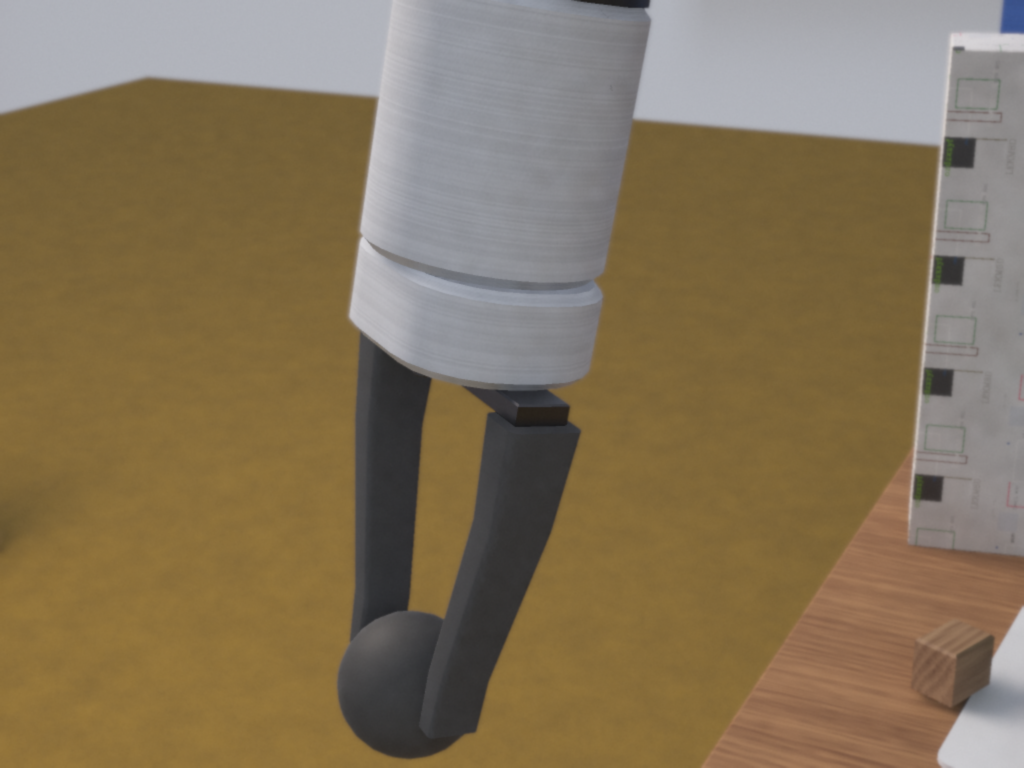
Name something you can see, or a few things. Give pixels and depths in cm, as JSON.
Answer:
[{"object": "ball", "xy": [391, 684], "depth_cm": 44.1}]

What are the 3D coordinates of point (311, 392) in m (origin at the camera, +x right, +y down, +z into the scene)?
(-0.399, 0.017, 3.134)

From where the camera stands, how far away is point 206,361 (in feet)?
10.86

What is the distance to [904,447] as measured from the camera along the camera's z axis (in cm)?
284.6

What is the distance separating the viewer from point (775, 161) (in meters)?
4.99

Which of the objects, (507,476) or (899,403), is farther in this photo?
(899,403)

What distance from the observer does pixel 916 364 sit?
324.8 centimetres

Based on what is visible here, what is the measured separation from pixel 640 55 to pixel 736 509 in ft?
7.42

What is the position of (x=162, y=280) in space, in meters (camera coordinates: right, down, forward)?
(-0.856, -0.254, 3.855)

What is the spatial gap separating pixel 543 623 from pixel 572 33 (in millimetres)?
1936

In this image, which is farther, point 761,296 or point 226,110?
point 226,110

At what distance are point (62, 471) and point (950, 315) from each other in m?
2.19

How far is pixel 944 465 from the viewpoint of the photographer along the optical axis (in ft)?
2.94

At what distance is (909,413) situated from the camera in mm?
2998

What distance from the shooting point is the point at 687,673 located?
6.997 feet

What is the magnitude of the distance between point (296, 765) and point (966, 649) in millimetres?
1333

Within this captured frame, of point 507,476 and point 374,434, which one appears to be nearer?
point 507,476

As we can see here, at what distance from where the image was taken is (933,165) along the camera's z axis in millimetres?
4917
